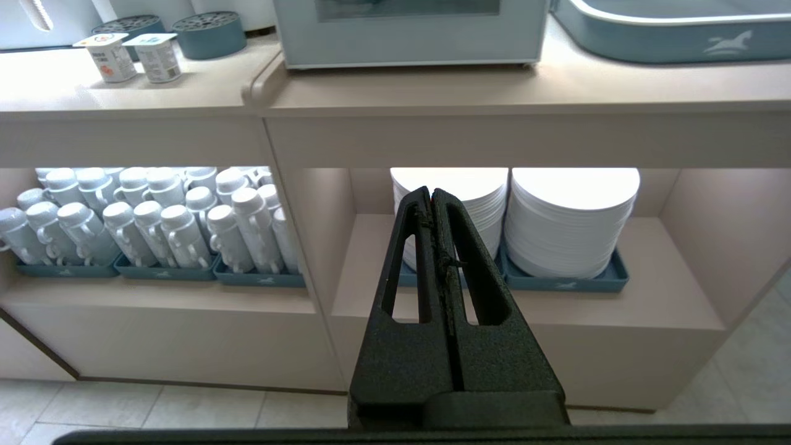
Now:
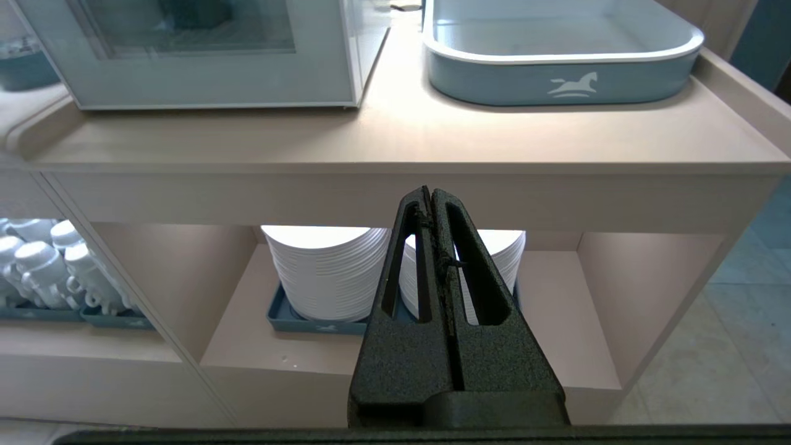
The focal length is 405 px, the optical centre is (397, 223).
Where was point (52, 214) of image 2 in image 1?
[258, 161]
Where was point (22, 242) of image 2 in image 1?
[162, 206]
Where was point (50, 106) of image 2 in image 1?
[268, 65]
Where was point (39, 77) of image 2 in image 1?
[228, 47]
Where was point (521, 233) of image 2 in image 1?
[637, 188]
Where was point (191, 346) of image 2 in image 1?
[325, 296]
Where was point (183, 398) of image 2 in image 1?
[300, 352]
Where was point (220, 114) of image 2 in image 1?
[410, 72]
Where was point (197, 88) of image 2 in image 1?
[399, 47]
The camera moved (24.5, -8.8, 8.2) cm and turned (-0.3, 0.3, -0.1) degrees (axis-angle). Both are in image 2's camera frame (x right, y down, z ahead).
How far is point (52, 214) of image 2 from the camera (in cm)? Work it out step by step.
Same point in image 1: (258, 161)
Lens distortion: small
Corrected for the turn = (258, 161) rotated by (0.3, -0.3, 0.1) degrees = (256, 158)
Disparity in x = 256 - 52 = 204 px
Pixels from centre = 256 - 397 = -141 px
Depth = (focal length * move right - pixels from centre * move ahead) / disparity = (405 * 24.5 - (-141) * 8.2) / 204 = (9922.5 - (-1156.2)) / 204 = 11078.7 / 204 = 54.3 cm
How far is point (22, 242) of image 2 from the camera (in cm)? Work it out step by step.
Same point in image 1: (162, 206)
Lens distortion: small
Corrected for the turn = (162, 206) rotated by (0.3, -0.3, 0.1) degrees = (159, 203)
Disparity in x = 159 - 22 = 137 px
Pixels from centre = 159 - 397 = -238 px
Depth = (focal length * move right - pixels from centre * move ahead) / disparity = (405 * 24.5 - (-238) * 8.2) / 137 = (9922.5 - (-1951.6)) / 137 = 11874.1 / 137 = 86.7 cm
